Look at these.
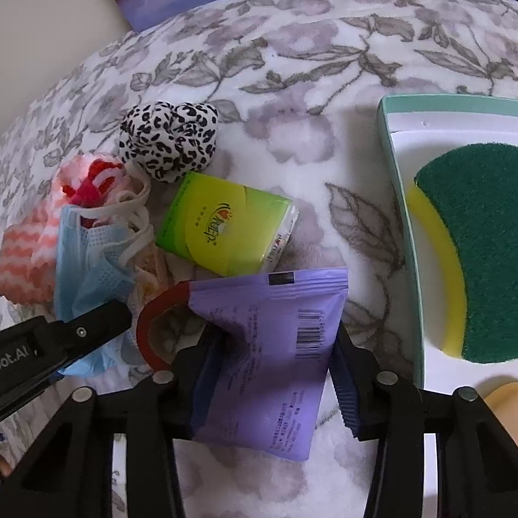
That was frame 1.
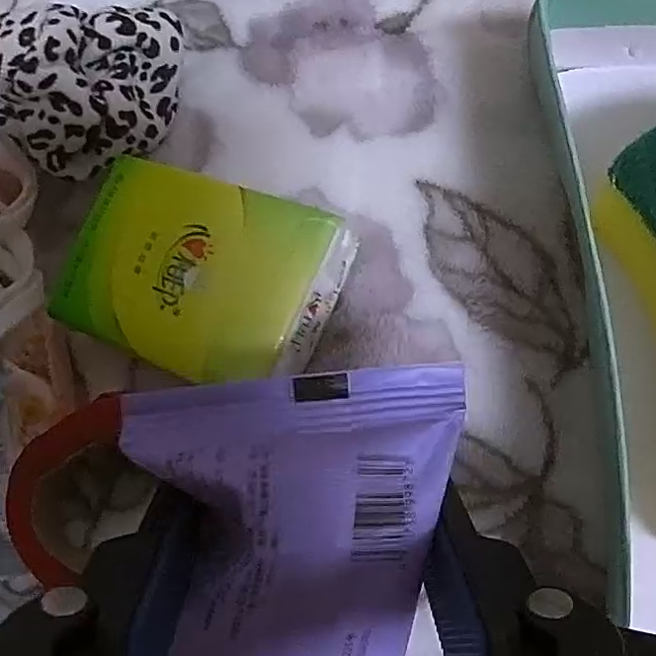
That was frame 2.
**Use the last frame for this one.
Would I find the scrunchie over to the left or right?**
Left

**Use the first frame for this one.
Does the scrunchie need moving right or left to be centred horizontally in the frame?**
Right

